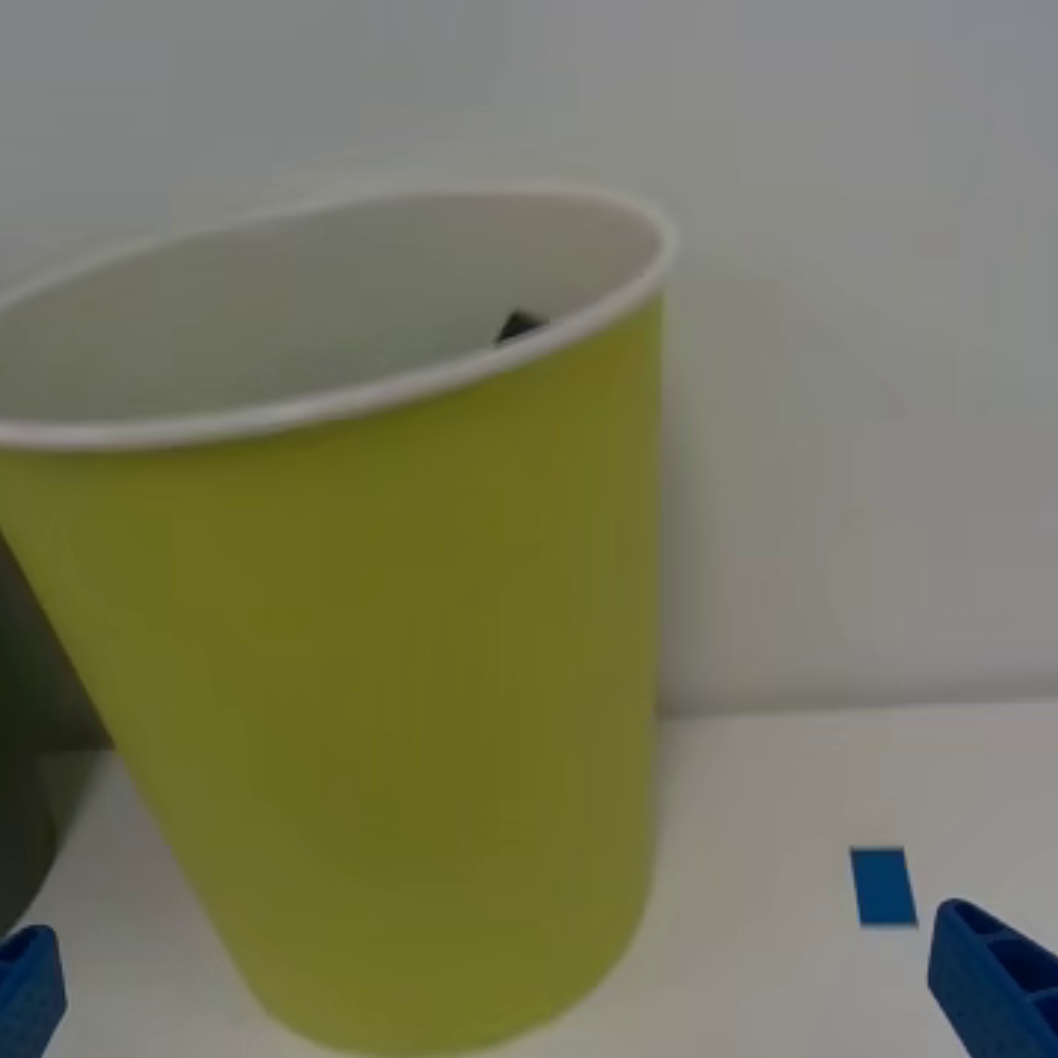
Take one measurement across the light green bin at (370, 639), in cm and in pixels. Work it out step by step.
Actual size ≈ 27.1 cm
Edge pixels: (291, 211), (291, 1026)
Size in the image = 1026 - 211 = 815 px
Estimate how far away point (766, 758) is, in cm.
47.2
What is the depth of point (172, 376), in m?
0.396
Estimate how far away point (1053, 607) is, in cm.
46.5
